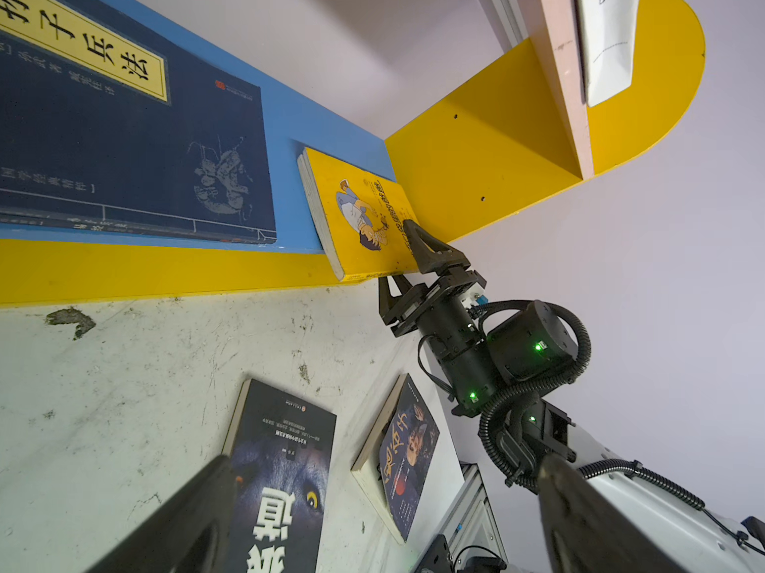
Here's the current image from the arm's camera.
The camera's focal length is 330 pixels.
[request] Find the left/right offset of the navy book at (88, 130) relative to the tips of the gripper. I need it in mm.
[reply] My estimate is 168 millimetres to the left.
[request] What distance separates the navy book at (88, 130) from the camera? I need it in mm.
[reply] That's 188 millimetres.
